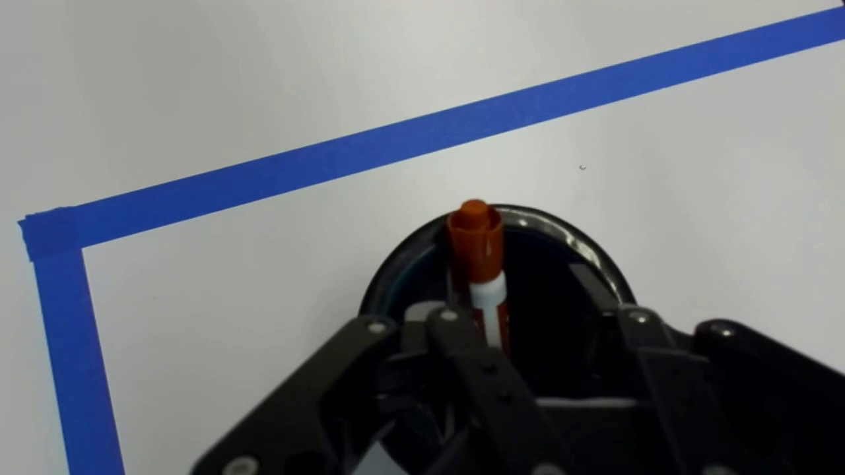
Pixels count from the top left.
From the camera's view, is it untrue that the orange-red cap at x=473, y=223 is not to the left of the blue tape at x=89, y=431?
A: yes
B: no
B
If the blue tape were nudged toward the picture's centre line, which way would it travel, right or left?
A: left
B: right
B
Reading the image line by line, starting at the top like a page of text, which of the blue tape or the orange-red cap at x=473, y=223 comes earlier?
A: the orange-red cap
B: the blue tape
A
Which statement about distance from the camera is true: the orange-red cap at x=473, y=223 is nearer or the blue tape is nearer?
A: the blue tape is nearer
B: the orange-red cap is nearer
B
